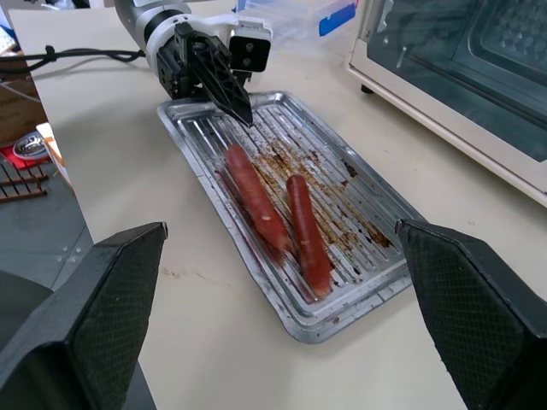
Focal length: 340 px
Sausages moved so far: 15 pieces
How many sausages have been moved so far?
15 pieces have been moved so far.
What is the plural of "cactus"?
The plural of "cactus" is "cacti" or "cactuses".
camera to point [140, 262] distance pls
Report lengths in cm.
8.2 centimetres
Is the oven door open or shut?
The oven door looks shut.
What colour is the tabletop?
Off-white.
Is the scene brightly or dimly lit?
The scene is fairly brightly lit, with soft shadows on the table.
